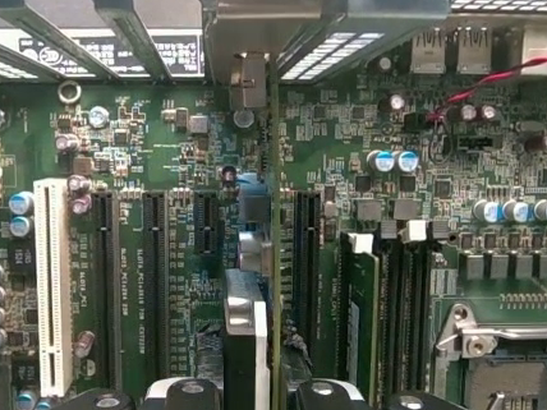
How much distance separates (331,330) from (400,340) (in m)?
0.029

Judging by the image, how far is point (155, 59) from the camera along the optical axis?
154 millimetres

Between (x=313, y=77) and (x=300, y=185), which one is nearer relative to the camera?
(x=313, y=77)

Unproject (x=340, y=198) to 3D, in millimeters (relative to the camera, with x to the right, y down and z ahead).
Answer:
(27, -3, 212)

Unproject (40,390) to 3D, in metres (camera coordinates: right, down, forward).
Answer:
(-0.092, 0.074, 0.192)

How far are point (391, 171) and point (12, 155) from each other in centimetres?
15.5

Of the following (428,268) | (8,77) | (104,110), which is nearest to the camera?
(8,77)

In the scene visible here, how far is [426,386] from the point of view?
0.225 meters

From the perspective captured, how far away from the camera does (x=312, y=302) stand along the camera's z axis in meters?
0.212

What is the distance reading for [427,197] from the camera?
217mm

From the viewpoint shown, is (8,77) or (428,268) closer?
(8,77)

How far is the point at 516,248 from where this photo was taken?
0.734ft

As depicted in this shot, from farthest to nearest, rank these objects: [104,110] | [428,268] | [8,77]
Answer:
[428,268]
[104,110]
[8,77]

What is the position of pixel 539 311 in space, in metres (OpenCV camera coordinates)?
(0.114, 0.046, 0.229)

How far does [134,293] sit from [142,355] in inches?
1.07

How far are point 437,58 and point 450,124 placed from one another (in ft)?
0.103

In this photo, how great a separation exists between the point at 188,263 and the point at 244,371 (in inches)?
3.16

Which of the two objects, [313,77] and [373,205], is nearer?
[313,77]

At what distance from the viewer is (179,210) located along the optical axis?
20.5 centimetres

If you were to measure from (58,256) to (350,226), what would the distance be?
0.119 m

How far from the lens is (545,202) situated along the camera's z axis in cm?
22.2

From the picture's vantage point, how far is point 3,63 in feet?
0.486

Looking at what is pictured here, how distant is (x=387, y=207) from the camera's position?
0.706 feet
